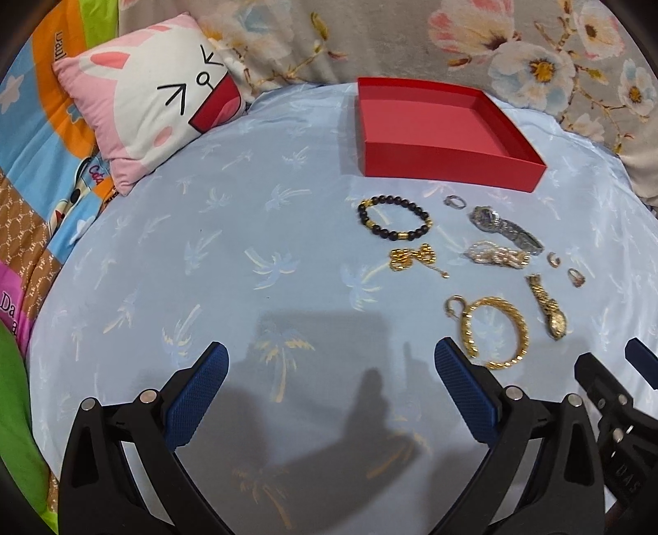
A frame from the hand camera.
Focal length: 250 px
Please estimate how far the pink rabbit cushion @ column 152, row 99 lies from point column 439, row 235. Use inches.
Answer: 19.2
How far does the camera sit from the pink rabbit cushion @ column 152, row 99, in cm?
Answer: 28.3
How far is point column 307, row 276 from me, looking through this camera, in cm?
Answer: 20.0
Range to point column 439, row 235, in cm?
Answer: 21.8
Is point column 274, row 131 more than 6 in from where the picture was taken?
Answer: Yes
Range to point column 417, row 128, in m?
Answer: 0.330
